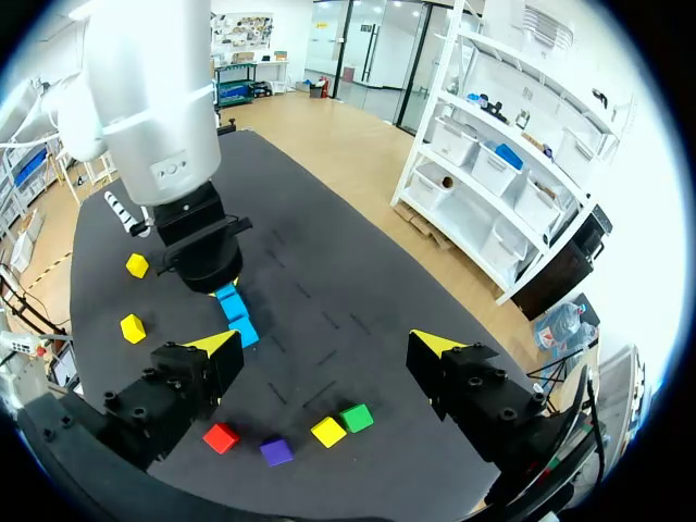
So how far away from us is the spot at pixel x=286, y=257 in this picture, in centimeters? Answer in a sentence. The camera is separated from the spot at pixel x=286, y=257 by 39.9 centimeters.
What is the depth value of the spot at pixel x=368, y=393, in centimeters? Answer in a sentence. The camera sees the spot at pixel x=368, y=393 at a depth of 27.5 centimeters.
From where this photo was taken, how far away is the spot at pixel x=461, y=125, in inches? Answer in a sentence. Along the camera's viewing axis, the spot at pixel x=461, y=125 is 44.5 inches out.
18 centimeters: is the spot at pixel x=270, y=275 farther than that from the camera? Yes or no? yes
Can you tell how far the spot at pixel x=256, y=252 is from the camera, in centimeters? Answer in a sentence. From the viewpoint of this photo, the spot at pixel x=256, y=252 is 39.5 centimeters away.
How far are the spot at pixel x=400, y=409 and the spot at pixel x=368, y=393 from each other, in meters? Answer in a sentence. The 3D distance between the spot at pixel x=400, y=409 and the spot at pixel x=368, y=393 comes to 0.057 meters.
